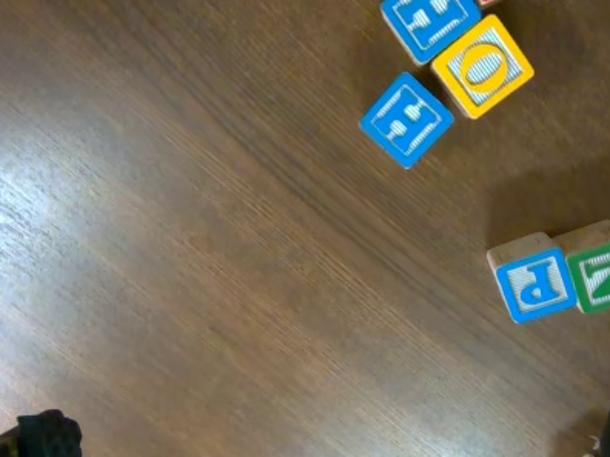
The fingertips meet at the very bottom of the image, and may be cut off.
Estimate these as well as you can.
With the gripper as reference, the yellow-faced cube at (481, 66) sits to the right.
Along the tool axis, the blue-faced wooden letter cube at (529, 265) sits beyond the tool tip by thirteen centimetres.
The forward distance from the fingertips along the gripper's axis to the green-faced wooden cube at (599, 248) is thirteen centimetres.
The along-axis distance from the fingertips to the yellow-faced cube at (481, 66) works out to fifteen centimetres.
